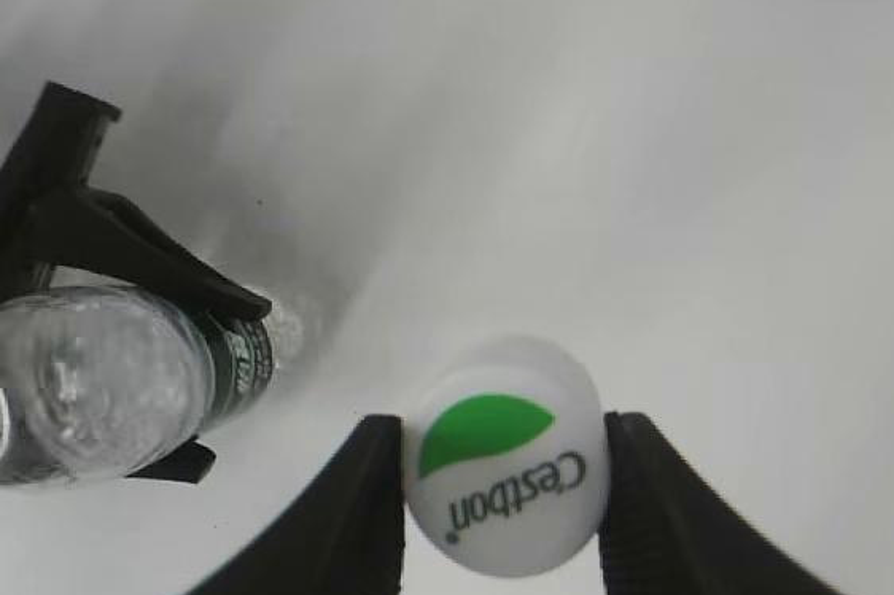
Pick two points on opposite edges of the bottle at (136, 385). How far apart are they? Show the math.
Actual size ~ 5.2 cm
Opposite edges: (136, 290), (136, 468)
Apparent size = 468 - 290 = 178 px
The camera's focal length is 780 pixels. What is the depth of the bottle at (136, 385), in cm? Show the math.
Distance = focal length * actual size / apparent size = 780 * 5.2 / 178 = 22.8 cm
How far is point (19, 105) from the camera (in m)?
0.346
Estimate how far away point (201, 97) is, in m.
0.336
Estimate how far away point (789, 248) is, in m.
0.293
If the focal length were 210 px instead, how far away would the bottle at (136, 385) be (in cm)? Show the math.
Distance = focal length * actual size / apparent size = 210 * 5.2 / 178 = 6.1 cm
